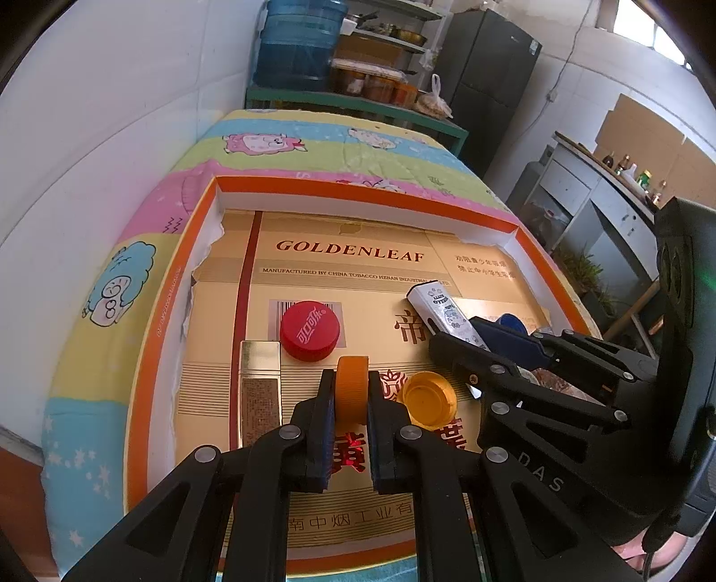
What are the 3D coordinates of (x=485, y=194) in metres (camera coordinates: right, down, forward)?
(0.223, -0.187, 0.396)

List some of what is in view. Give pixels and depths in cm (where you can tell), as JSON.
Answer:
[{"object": "water jug", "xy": [297, 43]}, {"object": "orange-rimmed tray", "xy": [148, 358], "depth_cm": 8.9}, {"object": "red cap", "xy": [309, 330], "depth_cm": 13.0}, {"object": "orange cap", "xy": [351, 387], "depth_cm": 10.3}, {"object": "GOLDENLEAF cardboard", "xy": [349, 257], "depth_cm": 19.3}]

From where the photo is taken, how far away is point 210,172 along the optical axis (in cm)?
23.6

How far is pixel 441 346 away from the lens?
14.4 cm

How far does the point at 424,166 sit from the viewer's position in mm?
391

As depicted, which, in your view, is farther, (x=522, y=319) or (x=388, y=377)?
(x=522, y=319)

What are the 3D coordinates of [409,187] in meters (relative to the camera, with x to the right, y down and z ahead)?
(0.070, -0.146, 0.311)

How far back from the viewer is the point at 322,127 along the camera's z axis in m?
0.418

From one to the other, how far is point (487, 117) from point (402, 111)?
1.343m

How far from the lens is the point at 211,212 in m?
0.175

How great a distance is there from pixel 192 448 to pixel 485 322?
0.171 meters

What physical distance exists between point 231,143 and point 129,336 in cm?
30.9

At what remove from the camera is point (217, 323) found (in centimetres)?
13.1

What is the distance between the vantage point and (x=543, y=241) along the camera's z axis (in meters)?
1.239

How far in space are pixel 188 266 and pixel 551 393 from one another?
19.0 centimetres

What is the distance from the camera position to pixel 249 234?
186 mm

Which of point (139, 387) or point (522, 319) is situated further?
point (522, 319)

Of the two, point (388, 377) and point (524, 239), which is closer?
point (388, 377)
